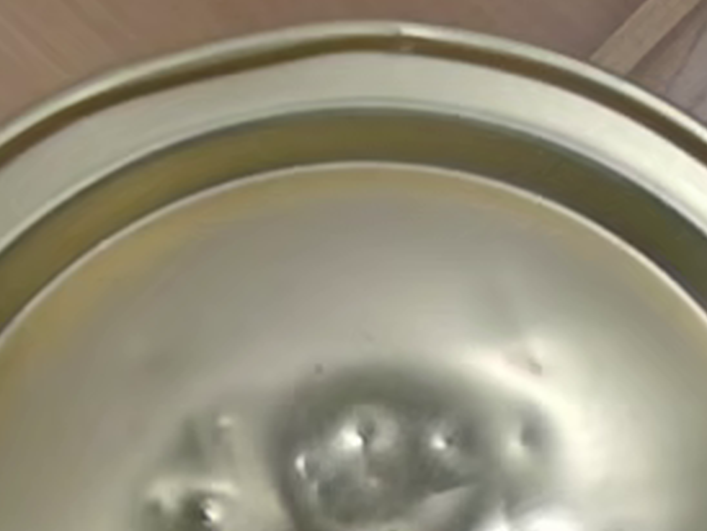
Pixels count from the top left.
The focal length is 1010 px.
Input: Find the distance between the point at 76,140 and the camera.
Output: 145 millimetres
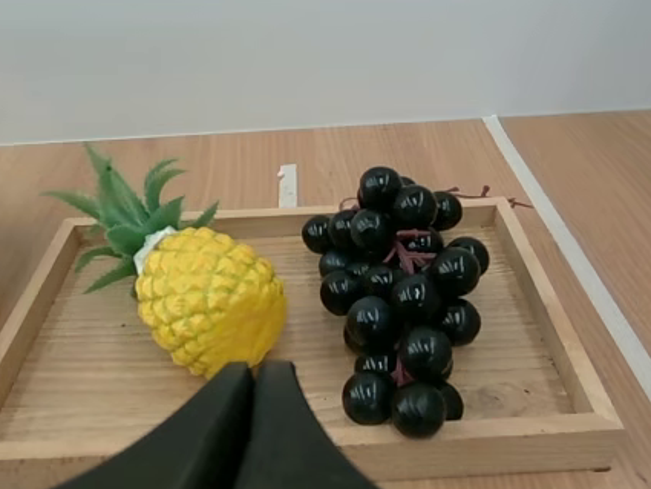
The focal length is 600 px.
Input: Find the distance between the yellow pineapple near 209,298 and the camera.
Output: 235 millimetres
